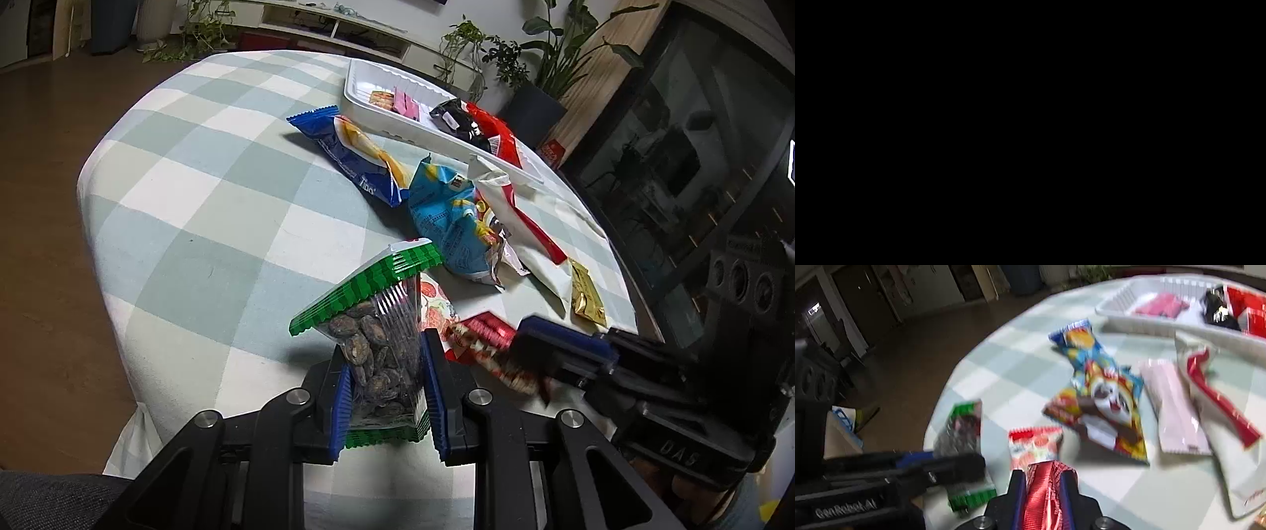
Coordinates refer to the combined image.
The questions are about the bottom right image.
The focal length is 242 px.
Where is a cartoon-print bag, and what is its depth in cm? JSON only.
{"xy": [1104, 411], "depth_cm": 14.7}
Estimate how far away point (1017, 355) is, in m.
0.326
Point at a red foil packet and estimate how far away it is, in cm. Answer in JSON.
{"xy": [1047, 509], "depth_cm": 11.4}
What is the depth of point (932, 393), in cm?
150.0
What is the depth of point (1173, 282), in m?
0.332
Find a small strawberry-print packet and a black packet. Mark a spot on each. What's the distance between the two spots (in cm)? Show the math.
Small strawberry-print packet: at (1035, 448), depth ≈ 17.4 cm
Black packet: at (1217, 308), depth ≈ 22.1 cm
Gap in the image plane ≈ 27.6 cm
Depth gap = 22.1 − 17.4 = 4.7 cm
Straight-line distance = √(gap in the image plane² + depth gap²) = √(27.6² + 4.7²) = 28.0 cm
